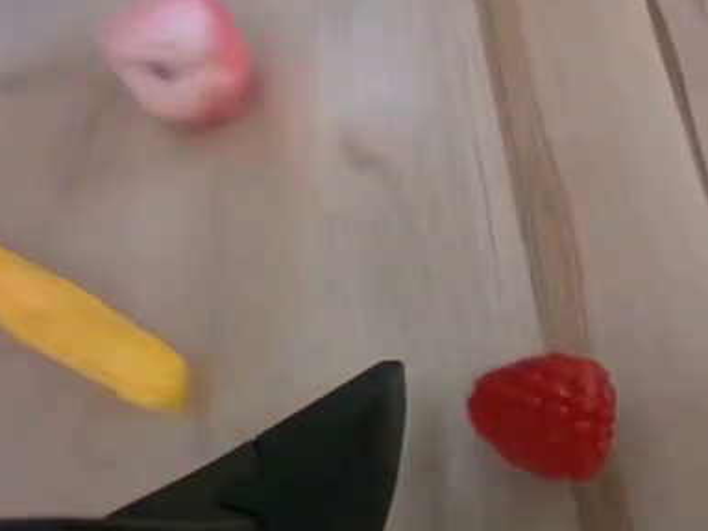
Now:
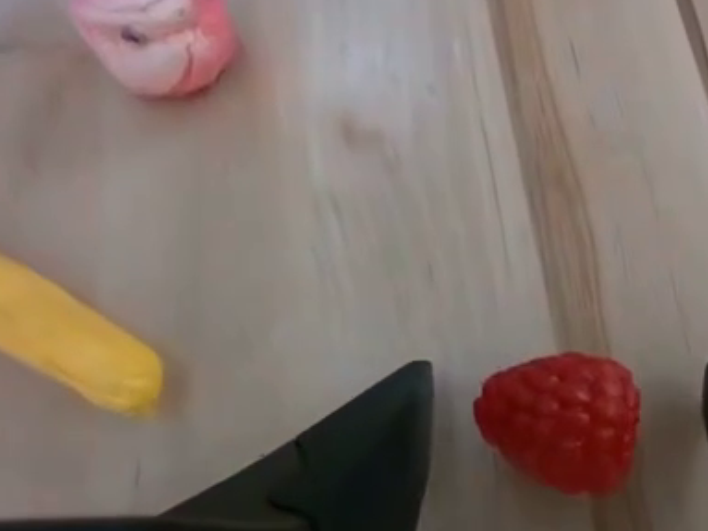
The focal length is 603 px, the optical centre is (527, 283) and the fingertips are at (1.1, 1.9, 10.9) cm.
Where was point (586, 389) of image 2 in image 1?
[567, 386]
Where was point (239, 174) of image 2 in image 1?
[255, 194]
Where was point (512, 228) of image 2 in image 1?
[503, 241]
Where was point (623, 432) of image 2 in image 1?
[600, 424]
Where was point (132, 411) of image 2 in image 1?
[162, 407]
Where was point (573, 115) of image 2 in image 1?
[560, 138]
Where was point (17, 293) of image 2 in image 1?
[58, 304]
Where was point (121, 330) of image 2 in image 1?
[150, 336]
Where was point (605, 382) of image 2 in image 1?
[583, 379]
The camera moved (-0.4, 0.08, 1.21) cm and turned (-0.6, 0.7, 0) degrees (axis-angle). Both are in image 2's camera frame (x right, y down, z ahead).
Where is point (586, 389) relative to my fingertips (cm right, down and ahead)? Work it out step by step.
In image 1: (567, 386)
Lens distortion: small
Corrected for the turn = (567, 386) rotated by (0.6, -0.7, 0) degrees = (560, 379)
Disparity in x = 560 - 586 = -26 px
Pixels from centre = 560 - 527 = 33 px
Depth = (focal length · move right - pixels from centre · move ahead) / disparity = (603 · (-0.4) - 33 · 1.21) / (-26) = (-241.2 - 39.93) / (-26) = -281.13 / (-26) = 10.8 cm
Right of the camera = (x - centre x) · depth / focal length = (586 - 527) · 10.8 / 603 = 1.1 cm
Down from the camera = (y - centre y) · depth / focal length = (389 - 283) · 10.8 / 603 = 1.9 cm
From the fingertips = (right, down, depth) - fingertips = (1.1, 1.9, 10.8) - (1.1, 1.9, 10.9) = (0.0, 0.0, -0.1) cm
Between the fingers? yes
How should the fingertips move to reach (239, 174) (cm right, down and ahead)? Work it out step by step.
In image 1: (255, 194)
Lens distortion: small
Corrected for the turn = (255, 194) rotated by (0.6, -0.7, 0) degrees = (246, 187)
Disparity in y = 187 - 174 = 13 px
Pixels from centre = 187 - 283 = -96 px
Depth = (focal length · move down - pixels from centre · move ahead) / disparity = (603 · 0.08 - (-96) · 1.21) / 13 = (48.24 - (-116.16)) / 13 = 164.4 / 13 = 12.6 cm
Right of the camera = (x - centre x) · depth / focal length = (239 - 527) · 12.6 / 603 = -6.0 cm
Down from the camera = (y - centre y) · depth / focal length = (174 - 283) · 12.6 / 603 = -2.3 cm
From the fingertips = (right, down, depth) - fingertips = (-6.0, -2.3, 12.6) - (1.1, 1.9, 10.9) = (-7.1, -4.2, 1.7) cm
Between the fingers? no
